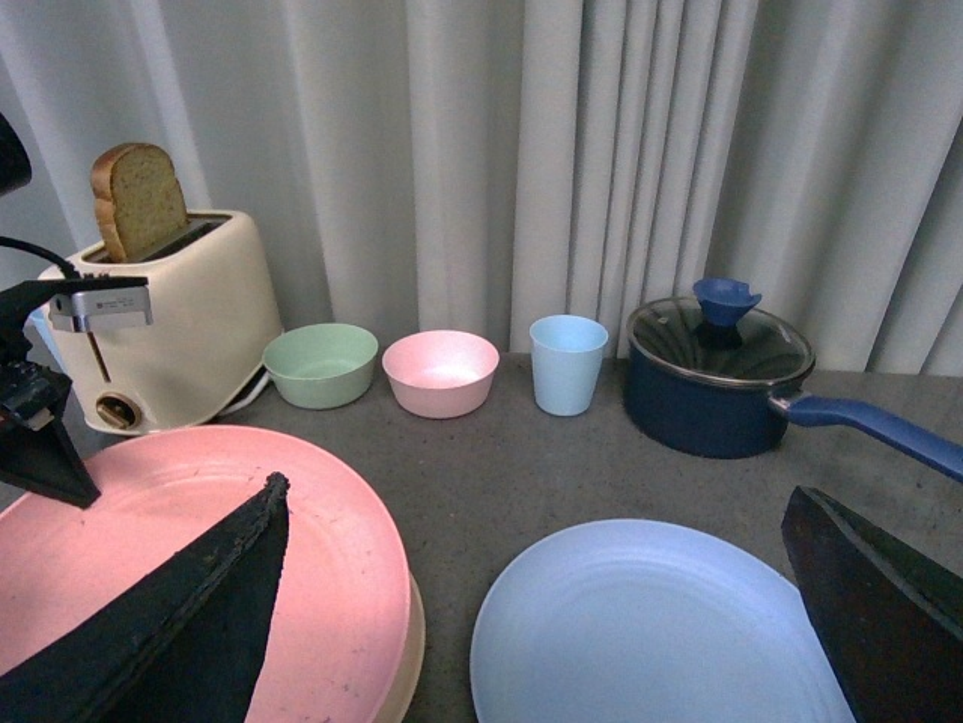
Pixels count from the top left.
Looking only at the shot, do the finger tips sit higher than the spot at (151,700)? yes
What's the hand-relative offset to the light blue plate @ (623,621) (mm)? 84 right; 269 down; 180 forward
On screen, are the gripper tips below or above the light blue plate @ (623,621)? above
